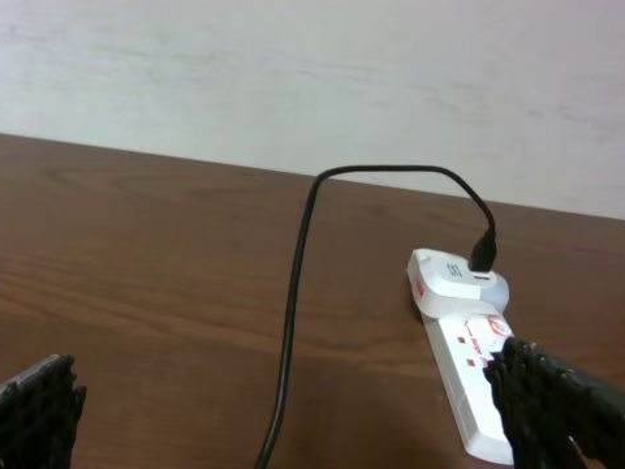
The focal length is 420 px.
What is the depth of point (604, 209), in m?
0.595
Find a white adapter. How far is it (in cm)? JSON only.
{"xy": [461, 297], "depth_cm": 32.1}
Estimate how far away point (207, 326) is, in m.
0.332
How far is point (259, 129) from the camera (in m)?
0.594
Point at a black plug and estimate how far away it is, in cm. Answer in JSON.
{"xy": [481, 259], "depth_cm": 33.2}
